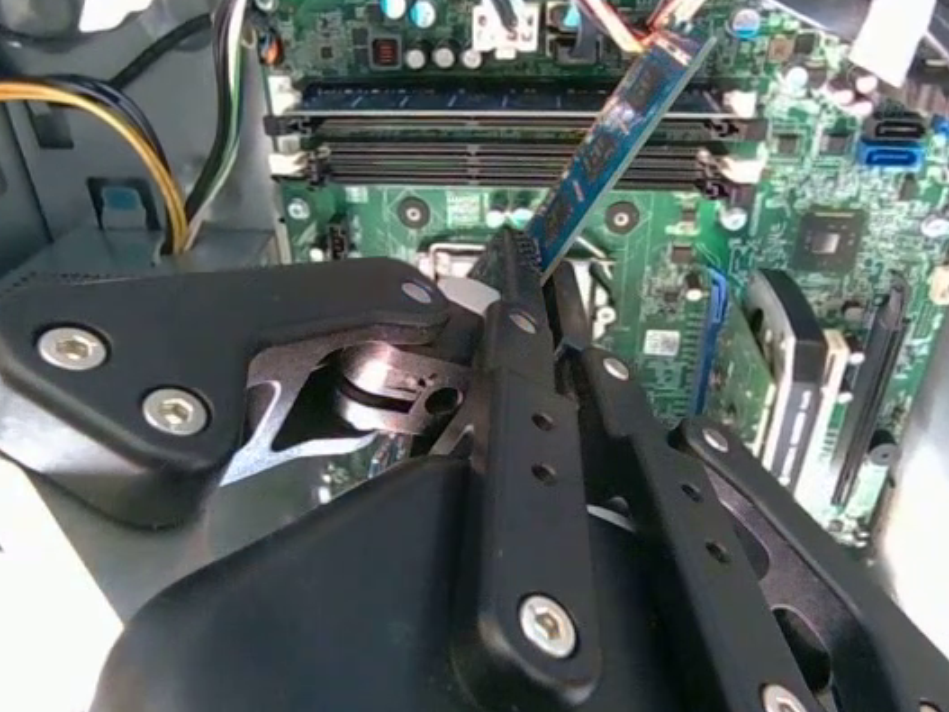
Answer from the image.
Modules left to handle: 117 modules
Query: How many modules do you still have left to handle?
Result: 117 modules
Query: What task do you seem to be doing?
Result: I seem to be installing or removing a memory stick on a computer's motherboard.
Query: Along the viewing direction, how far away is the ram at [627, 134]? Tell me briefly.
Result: The z-distance from the camera to the ram at [627, 134] is 15.6 cm.
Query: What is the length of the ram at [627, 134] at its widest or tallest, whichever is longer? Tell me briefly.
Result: In real life, the ram at [627, 134] is about 5.5 cm long.
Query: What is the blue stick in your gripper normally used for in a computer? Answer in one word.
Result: Memory
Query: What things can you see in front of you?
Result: I can see a black gripper holding a blue memory stick, a green motherboard with memory slots, and some cables inside a metal case.
